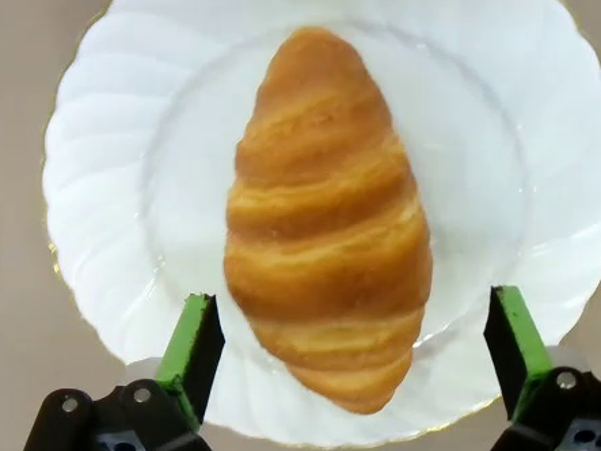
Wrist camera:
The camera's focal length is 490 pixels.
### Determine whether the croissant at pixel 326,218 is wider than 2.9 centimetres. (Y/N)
Y

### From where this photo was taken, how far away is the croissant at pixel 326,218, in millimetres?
138 millimetres

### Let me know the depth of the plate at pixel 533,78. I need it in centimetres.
15.5 centimetres

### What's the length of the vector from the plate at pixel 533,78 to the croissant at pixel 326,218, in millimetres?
85 millimetres

